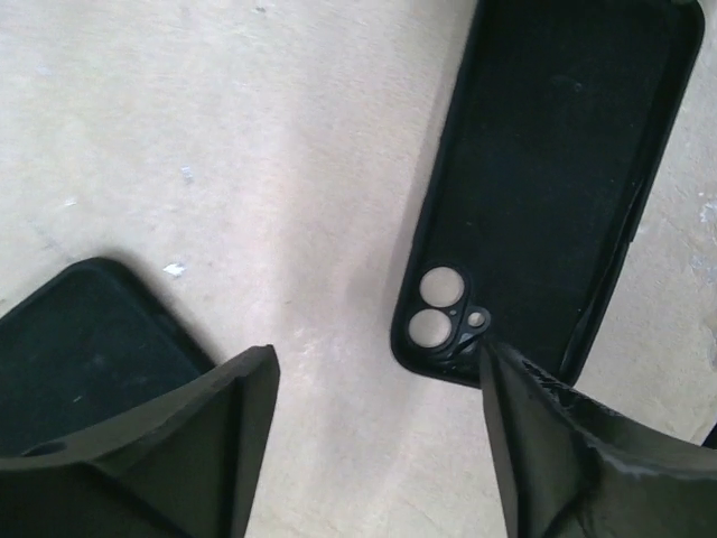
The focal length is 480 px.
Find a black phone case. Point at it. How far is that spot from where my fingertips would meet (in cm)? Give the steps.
Where the fingertips would meet: at (380, 355), depth ≈ 14.8 cm
Black phone case: at (575, 70), depth ≈ 16.7 cm
Ahead = object depth - fingertip depth = 16.7 - 14.8 = 1.9 cm
Right of the fingertips ≈ 6.7 cm
Down from the fingertips ≈ -9.6 cm
Total distance = sqrt(ahead^2 + right^2 + down^2) = sqrt(1.9^2 + 6.7^2 + (-9.6)^2) = 11.9 cm
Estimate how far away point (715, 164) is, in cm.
17.7
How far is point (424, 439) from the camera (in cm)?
20.4
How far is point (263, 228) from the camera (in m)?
0.180
